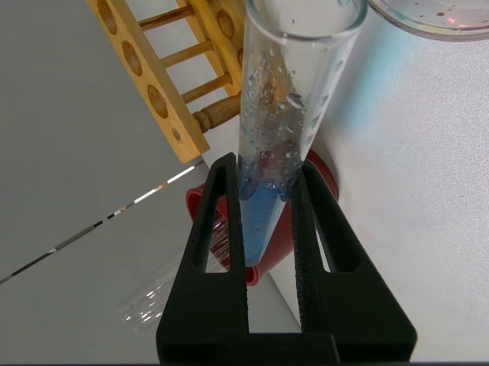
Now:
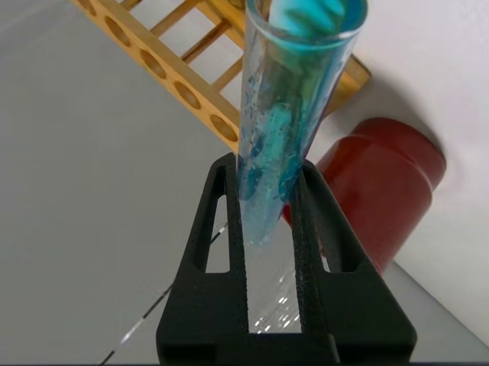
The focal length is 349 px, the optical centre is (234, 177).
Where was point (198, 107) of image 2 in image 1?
[139, 74]
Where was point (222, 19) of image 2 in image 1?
[187, 4]
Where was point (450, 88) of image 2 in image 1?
[357, 132]
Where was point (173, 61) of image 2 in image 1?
[130, 21]
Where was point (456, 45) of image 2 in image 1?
[371, 98]
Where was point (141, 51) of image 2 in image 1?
out of view
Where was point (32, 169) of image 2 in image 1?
out of view
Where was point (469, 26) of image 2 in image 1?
[383, 86]
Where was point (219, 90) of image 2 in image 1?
[166, 66]
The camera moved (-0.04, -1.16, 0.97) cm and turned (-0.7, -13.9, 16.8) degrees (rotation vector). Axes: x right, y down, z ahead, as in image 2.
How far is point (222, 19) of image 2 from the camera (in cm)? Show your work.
Match in image 1: (187, 4)
Lens distortion: small
Without the rotation = (187, 4) rotated by (0.7, 13.9, -16.8) degrees = (223, 11)
Parallax in y = 11 − 19 = -8 px, too small to triangulate
Depth ≈ 25.3 cm
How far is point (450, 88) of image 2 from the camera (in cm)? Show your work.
Match in image 1: (357, 132)
Lens distortion: small
Without the rotation = (357, 132) rotated by (0.7, 13.9, -16.8) degrees = (440, 71)
Parallax in y = 71 − 88 = -17 px
Pixels from centre = 71 − 177 = -106 px
Depth = (focal length × move down − pixels from centre × move ahead) ÷ parallax = (349 × (-1.16) − (-106) × 0.97) ÷ (-17) = (-404.84 − (-102.82)) ÷ (-17) = -302.02 ÷ (-17) = 17.8 cm
